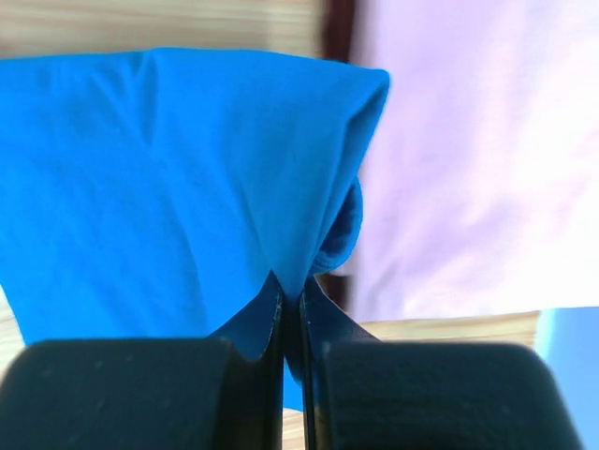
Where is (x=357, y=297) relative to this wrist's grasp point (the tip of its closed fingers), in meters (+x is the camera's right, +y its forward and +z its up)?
(0.041, 0.087, -0.028)

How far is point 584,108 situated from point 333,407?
267mm

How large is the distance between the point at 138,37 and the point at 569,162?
27.1 cm

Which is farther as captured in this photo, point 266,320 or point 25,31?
point 25,31

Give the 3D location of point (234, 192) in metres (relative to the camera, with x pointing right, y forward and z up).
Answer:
(-0.031, 0.184, 0.016)

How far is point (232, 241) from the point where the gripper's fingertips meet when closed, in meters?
0.05

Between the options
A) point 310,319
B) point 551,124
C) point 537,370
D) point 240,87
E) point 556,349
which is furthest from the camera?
point 556,349

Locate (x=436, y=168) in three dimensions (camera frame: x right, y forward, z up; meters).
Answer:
(0.083, 0.212, 0.032)

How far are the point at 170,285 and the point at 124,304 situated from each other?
1.34 inches

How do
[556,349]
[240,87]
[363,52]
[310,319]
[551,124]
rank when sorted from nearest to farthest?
[310,319], [240,87], [363,52], [551,124], [556,349]

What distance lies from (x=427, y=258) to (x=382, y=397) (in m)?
0.21

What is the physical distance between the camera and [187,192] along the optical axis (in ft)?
0.63

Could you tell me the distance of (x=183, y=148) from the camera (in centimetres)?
18.5

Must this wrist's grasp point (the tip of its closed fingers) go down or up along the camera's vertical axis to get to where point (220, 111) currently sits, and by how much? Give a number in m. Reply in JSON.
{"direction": "up", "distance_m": 0.075}

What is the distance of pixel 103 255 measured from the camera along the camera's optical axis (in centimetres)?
20.9

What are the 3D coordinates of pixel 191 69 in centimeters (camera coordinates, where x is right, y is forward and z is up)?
(-5.0, 17.3, 7.4)

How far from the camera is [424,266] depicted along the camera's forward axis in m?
0.23

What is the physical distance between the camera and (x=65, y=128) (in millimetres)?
187

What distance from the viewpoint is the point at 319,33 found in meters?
0.22

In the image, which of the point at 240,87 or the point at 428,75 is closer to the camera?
the point at 240,87

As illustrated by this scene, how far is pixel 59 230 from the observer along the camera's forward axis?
204 millimetres

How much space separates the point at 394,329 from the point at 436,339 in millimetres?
45

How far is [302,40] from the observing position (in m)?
0.22

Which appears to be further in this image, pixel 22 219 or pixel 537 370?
pixel 22 219

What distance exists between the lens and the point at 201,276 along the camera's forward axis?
203 millimetres

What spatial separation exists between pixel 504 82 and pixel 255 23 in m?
0.15

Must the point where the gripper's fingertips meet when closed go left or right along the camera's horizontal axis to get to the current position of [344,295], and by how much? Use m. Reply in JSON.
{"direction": "right", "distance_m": 0.033}
